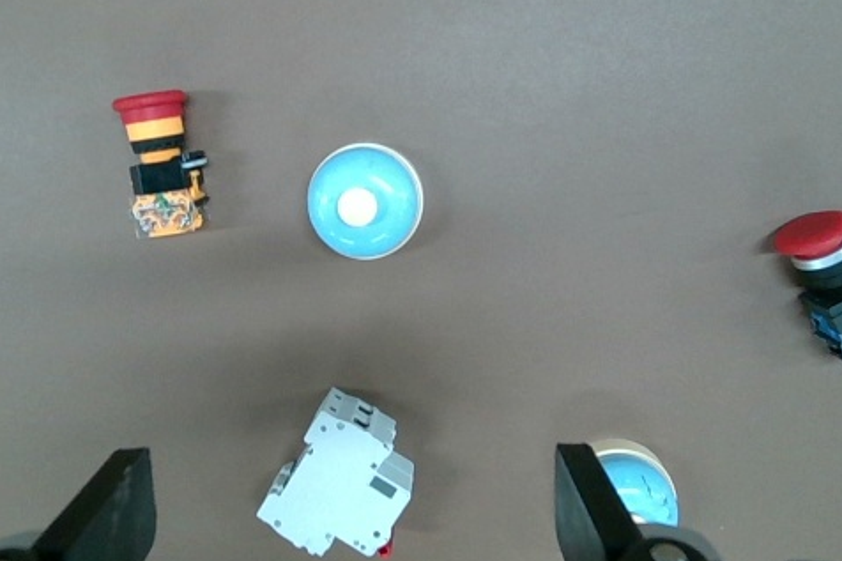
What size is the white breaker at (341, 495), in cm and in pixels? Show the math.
Real span ≈ 8.2 cm
Edge pixels: (308, 549), (389, 418)
Span in the image = √((389 - 308)² + (549 - 418)²) = 154 px
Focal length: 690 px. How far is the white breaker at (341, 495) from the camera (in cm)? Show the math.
Depth = focal length · real span / span in the image = 690 · 8.2 / 154 = 36.7 cm
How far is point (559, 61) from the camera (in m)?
0.37
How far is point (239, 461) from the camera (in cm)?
40.7
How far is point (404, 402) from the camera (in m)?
0.40
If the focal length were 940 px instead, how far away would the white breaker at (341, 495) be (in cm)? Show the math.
Depth = focal length · real span / span in the image = 940 · 8.2 / 154 = 50.1 cm
